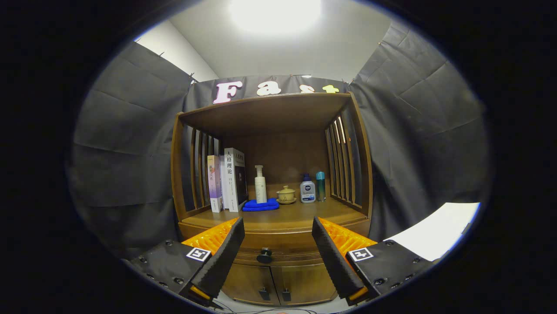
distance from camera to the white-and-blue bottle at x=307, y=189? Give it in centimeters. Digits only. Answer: 57.4
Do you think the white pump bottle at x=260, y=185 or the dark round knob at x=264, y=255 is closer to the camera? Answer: dark round knob
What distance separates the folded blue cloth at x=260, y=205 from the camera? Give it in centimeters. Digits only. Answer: 50.7
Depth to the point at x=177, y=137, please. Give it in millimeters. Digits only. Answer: 360
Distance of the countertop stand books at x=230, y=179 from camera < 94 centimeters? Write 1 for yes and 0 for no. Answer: 1
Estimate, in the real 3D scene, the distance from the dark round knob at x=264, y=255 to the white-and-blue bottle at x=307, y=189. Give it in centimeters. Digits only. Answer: 36.3
